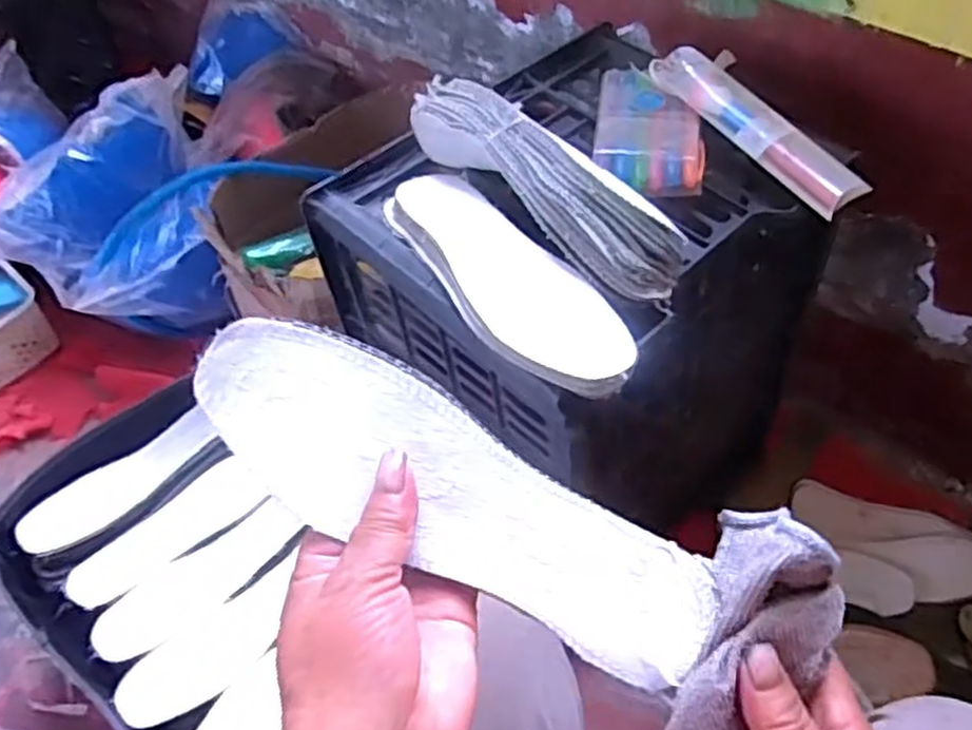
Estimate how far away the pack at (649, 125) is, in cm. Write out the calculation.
Endpoints: (646, 74), (646, 197)
Physical size ≈ 9.6 cm
Size in the image = 197 − 74 = 123 px
Focal length ≈ 810 px
Depth = focal length × physical size ÷ size in the image = 810 × 9.6 ÷ 123 = 63.2 cm
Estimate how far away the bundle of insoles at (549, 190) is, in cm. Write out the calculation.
Endpoints: (421, 90), (677, 283)
Physical size ≈ 22.0 cm
Size in the image = √((677 − 421)² + (283 − 90)²) = 321 px
Depth = focal length × physical size ÷ size in the image = 810 × 22.0 ÷ 321 = 55.5 cm
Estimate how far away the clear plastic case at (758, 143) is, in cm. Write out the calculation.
Endpoints: (665, 56), (848, 203)
Physical size ≈ 18.1 cm
Size in the image = √((848 − 665)² + (203 − 56)²) = 235 px
Depth = focal length × physical size ÷ size in the image = 810 × 18.1 ÷ 235 = 62.4 cm
